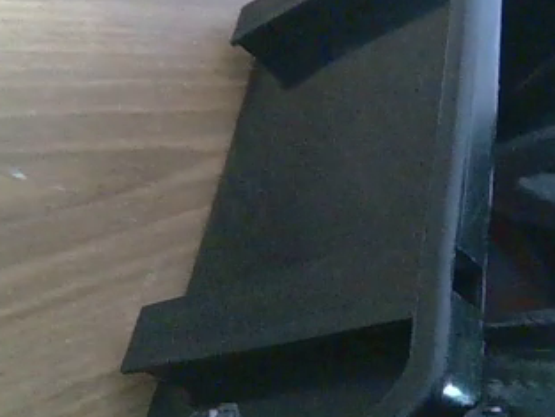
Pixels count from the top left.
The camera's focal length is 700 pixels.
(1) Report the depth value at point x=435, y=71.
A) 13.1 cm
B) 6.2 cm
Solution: A) 13.1 cm
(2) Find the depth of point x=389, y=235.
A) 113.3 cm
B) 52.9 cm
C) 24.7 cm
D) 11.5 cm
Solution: D) 11.5 cm
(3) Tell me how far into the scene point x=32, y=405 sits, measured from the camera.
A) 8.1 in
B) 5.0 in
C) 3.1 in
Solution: B) 5.0 in
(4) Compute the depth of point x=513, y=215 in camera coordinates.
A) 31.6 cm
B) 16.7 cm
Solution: B) 16.7 cm
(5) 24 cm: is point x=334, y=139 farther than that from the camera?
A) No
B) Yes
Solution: A) No
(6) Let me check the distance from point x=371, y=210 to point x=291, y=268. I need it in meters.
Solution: 0.017 m
